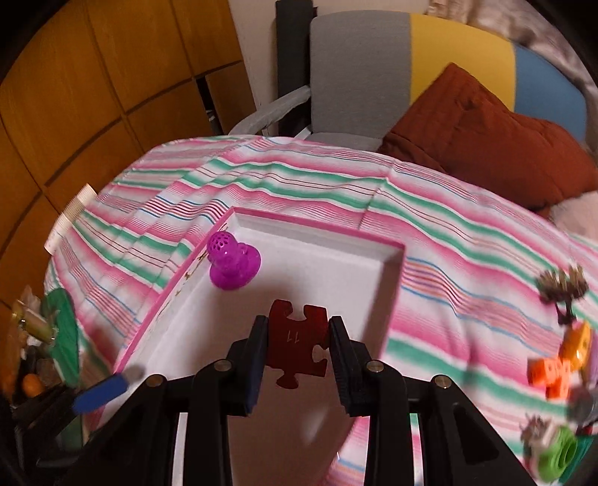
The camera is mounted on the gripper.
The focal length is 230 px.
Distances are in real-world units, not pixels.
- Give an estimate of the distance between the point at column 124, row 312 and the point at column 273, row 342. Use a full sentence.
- A straight line from the point at column 124, row 312 to the point at column 273, row 342 would be 231 mm long.
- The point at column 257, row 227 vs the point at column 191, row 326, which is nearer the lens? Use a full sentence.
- Between the point at column 257, row 227 and the point at column 191, row 326, the one closer to the camera is the point at column 191, row 326.
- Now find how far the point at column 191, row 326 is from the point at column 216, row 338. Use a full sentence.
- Going straight from the point at column 216, row 338 to the point at column 191, row 326 covers 31 mm.
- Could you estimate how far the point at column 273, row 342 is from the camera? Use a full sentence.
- The camera is separated from the point at column 273, row 342 by 108 mm.
